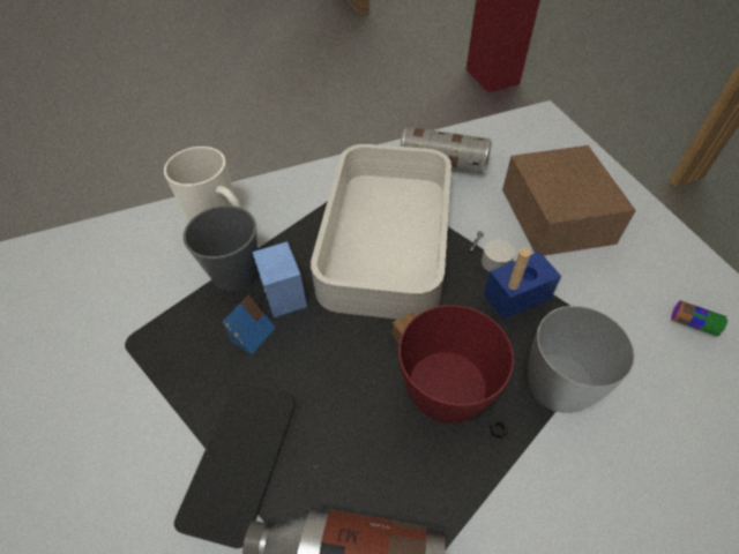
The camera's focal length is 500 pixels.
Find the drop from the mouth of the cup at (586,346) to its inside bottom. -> 8.3 cm.
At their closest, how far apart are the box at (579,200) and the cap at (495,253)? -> 3.6 cm.
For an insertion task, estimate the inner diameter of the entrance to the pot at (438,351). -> 10.9 cm.
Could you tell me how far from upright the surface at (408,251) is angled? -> 90°.
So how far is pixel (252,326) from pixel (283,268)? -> 7.7 cm.
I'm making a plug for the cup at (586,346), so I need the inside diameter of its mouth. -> 8.8 cm.
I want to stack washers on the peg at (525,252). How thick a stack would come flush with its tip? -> 5.9 cm.
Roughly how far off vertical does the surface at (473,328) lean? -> 8°.
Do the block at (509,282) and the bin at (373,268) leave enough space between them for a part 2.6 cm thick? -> Yes.
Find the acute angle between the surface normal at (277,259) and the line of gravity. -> 0°.
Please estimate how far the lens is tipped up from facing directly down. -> 38°.
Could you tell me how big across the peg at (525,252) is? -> 1.2 cm.
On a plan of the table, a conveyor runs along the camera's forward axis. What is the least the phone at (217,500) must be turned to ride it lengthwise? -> 15°.
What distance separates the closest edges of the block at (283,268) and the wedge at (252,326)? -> 1.0 cm.
